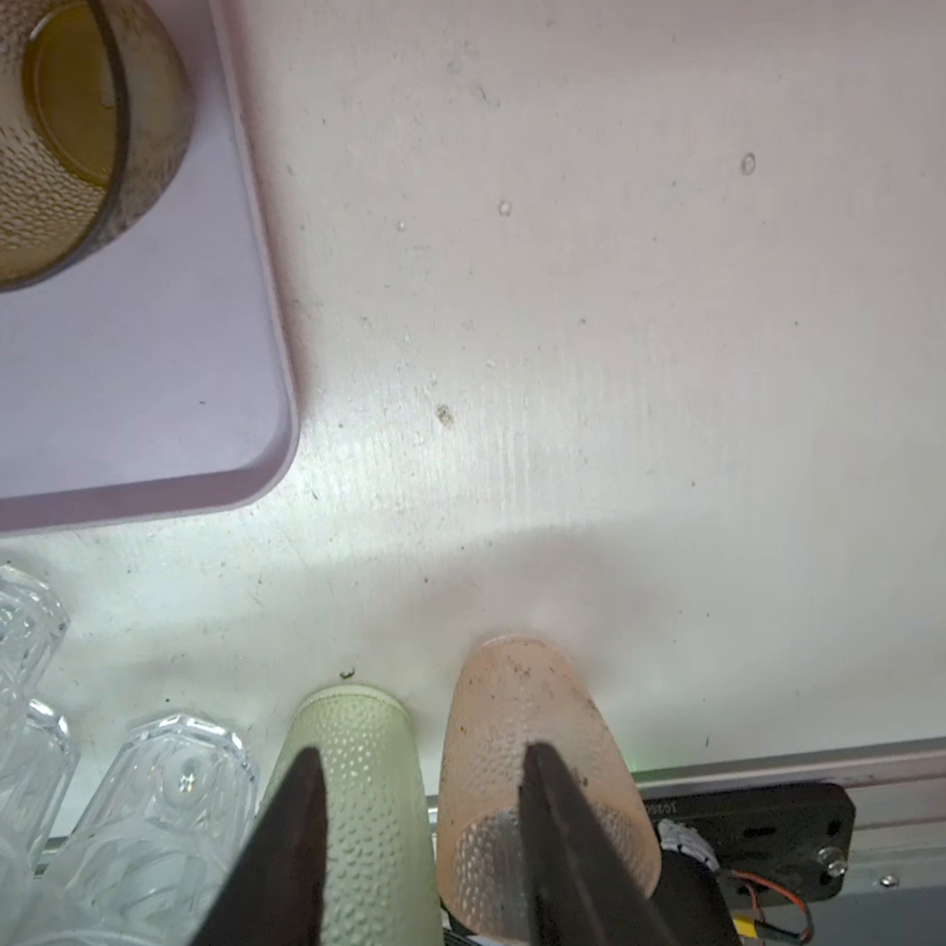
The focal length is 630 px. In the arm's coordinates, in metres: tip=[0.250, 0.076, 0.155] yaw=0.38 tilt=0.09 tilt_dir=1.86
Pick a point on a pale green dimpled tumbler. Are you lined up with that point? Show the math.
Pale green dimpled tumbler: pixel (378, 933)
Where the gripper would land: (424, 411)
Offset right in the picture ≈ -0.013 m
Offset up in the picture ≈ -0.123 m
Picture right, in the arm's axes = (cos(yaw), sin(yaw)) = (cos(0.38), sin(0.38)) = (0.929, 0.371)
Picture up, in the arm's axes = (-sin(yaw), cos(yaw)) = (-0.371, 0.929)
Move = offset right × picture right + offset up × picture up = -0.013 × (0.929, 0.371) + (-0.123) × (-0.371, 0.929) = (0.034, -0.119) m
Goal = tip + move = (0.250, 0.076) + (0.034, -0.119) = (0.284, -0.043) m
Length of the move = √(0.034² + (-0.119)²) = 0.124 m
Lined up (within 0.02 m)? 0.124 ≥ 0.02, so no
